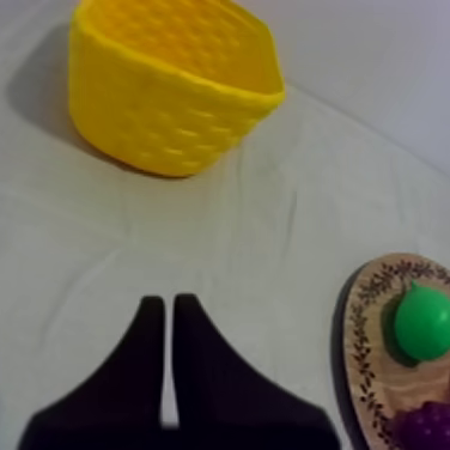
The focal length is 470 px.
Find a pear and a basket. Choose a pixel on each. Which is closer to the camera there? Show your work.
Pear: pixel (425, 324), depth ~ 37.0 cm
Basket: pixel (175, 85), depth ~ 33.6 cm
Comparison: 33.6 < 37.0
Closer to the camera: basket
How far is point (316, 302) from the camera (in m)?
0.403
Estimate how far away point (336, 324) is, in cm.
39.0
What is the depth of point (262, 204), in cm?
46.9
